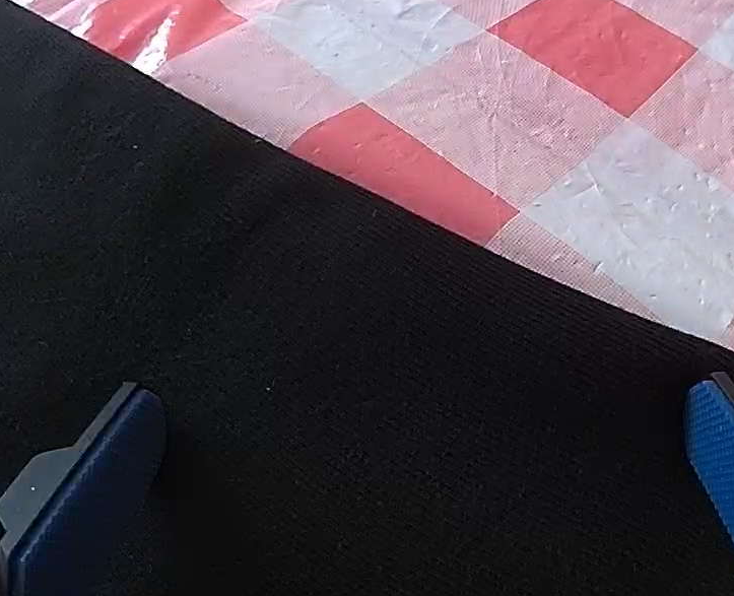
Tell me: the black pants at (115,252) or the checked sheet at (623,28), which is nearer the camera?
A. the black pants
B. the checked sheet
A. the black pants
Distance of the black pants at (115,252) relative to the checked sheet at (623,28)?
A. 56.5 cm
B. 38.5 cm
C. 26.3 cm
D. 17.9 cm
D. 17.9 cm
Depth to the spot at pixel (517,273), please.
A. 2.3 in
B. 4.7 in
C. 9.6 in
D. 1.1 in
B. 4.7 in
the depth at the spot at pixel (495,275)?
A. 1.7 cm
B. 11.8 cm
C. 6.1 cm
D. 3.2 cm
B. 11.8 cm
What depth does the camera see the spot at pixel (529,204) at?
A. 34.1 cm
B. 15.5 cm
B. 15.5 cm
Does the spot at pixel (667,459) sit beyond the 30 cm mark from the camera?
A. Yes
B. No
B. No
